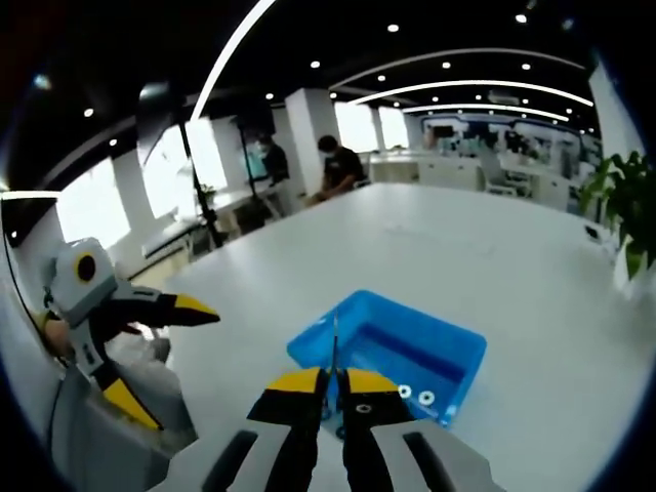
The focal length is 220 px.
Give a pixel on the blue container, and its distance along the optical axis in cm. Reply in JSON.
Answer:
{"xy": [410, 318], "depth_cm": 22.1}

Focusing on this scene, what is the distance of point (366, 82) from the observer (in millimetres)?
3345

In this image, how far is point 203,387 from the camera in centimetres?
22.2

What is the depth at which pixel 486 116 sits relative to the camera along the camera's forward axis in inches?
126.44

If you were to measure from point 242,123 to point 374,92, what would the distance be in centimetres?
395.2

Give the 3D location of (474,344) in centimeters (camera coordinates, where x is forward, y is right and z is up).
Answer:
(16.4, 13.7, -7.8)

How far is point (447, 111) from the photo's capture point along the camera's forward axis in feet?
13.839

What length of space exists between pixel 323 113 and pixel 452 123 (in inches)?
136.90

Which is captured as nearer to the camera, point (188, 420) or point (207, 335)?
point (188, 420)

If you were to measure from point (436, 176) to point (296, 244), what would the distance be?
237.8cm

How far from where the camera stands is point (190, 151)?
0.678 m

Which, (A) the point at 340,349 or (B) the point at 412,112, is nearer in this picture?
(A) the point at 340,349

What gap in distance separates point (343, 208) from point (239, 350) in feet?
2.180

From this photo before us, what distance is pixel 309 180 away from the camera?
4.072 meters

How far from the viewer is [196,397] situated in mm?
207

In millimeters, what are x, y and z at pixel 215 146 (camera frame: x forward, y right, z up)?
(3300, -2195, 2248)

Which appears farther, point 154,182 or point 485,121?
point 485,121

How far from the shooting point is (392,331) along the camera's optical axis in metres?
0.250
